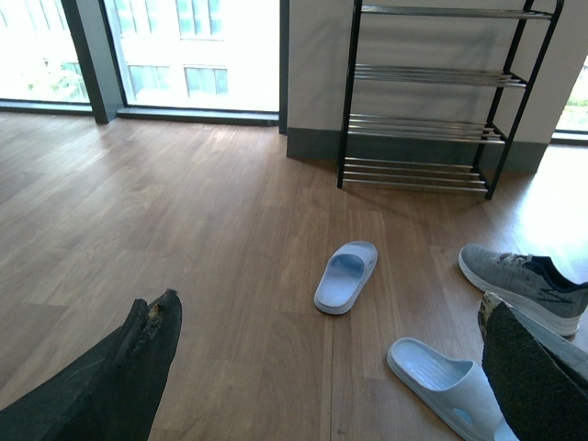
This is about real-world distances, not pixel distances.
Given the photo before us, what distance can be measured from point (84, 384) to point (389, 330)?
69.5 cm

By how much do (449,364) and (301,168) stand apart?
2.716 feet

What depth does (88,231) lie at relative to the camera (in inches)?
37.52

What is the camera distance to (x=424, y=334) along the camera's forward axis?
0.691m

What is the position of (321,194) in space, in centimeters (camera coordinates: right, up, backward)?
(8.4, 9.6, -112.4)

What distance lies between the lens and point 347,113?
1086 millimetres

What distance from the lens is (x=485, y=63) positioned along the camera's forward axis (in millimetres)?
1076

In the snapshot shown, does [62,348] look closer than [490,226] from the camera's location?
Yes

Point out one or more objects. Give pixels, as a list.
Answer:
- rack (432, 101)

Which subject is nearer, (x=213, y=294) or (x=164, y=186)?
(x=213, y=294)

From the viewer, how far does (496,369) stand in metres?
0.089

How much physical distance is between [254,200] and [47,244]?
1.787ft

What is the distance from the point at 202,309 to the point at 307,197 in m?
0.497

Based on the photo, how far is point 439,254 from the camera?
882 millimetres

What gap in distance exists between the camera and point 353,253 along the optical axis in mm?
812

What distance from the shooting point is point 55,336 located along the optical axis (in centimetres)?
68.1

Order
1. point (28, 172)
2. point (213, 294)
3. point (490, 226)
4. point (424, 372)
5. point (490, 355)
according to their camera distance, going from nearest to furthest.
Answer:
point (490, 355) < point (424, 372) < point (213, 294) < point (490, 226) < point (28, 172)

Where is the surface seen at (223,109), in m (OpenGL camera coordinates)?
(-0.329, 0.545, -1.725)
